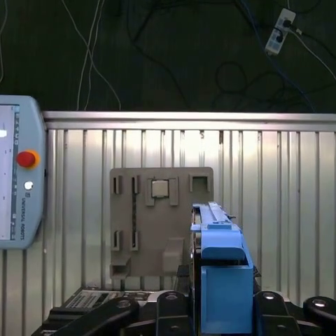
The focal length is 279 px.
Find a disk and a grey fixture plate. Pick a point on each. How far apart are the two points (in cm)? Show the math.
Disk: pixel (220, 269), depth ≈ 11.3 cm
Grey fixture plate: pixel (160, 232), depth ≈ 55.7 cm
Offset in the image plane ≈ 11.7 cm
Depth offset = 55.7 - 11.3 = 44.4 cm
Straight-line distance = √(offset in the image plane² + depth offset²) = √(11.7² + 44.4²) = 45.9 cm
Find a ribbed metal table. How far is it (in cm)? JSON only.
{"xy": [325, 211], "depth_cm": 57.6}
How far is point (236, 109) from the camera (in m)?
1.42
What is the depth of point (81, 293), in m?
0.53
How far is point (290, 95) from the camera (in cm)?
143.1
